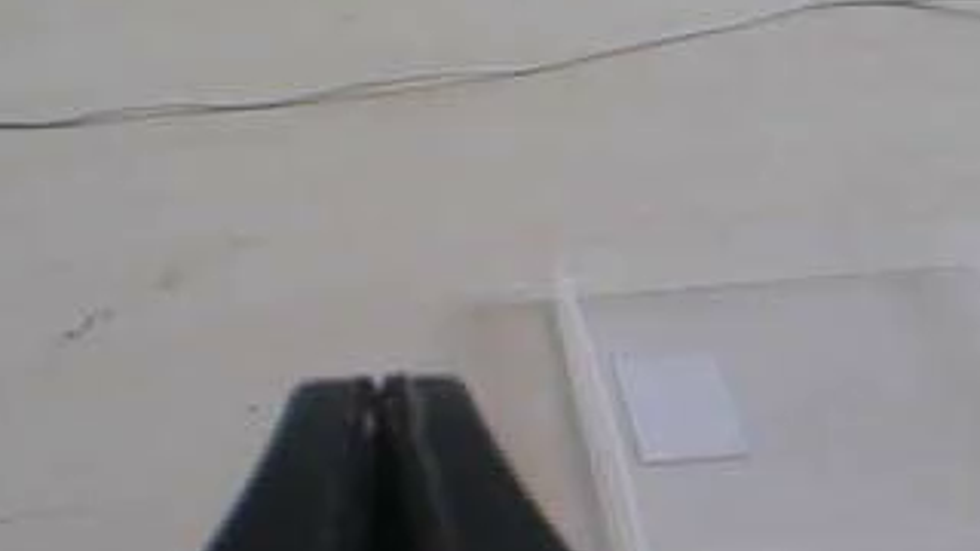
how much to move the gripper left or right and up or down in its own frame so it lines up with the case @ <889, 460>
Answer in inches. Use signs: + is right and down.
[4.5, 4.8]
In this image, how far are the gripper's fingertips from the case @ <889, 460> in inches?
9.8
